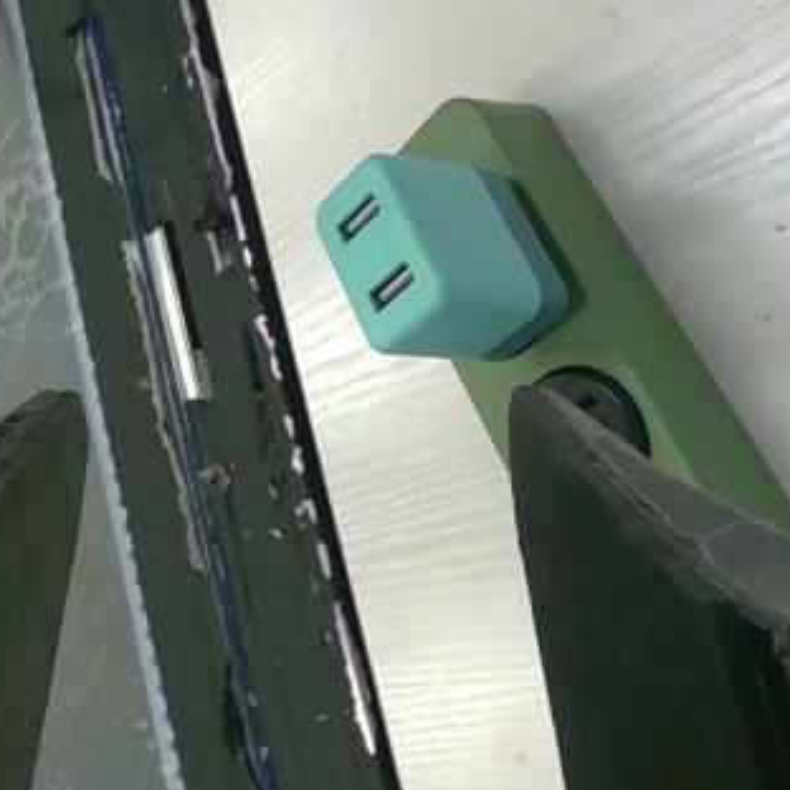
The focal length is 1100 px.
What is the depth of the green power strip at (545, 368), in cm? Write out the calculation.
Actual size ≈ 5.2 cm
Endpoints: (479, 410), (662, 297)
Size in the image = √((662 - 479)² + (410 - 297)²) = 215 px
Distance from the camera = focal length · actual size / size in the image = 1100 · 5.2 / 215 = 26.6 cm
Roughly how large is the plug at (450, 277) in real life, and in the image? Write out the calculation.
Actual size ≈ 5.0 cm
Endpoints: (390, 155), (490, 357)
Size in the image = √((490 - 390)² + (357 - 155)²) = 225 px
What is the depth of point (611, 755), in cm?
10.0
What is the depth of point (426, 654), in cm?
32.9
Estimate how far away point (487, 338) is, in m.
0.241
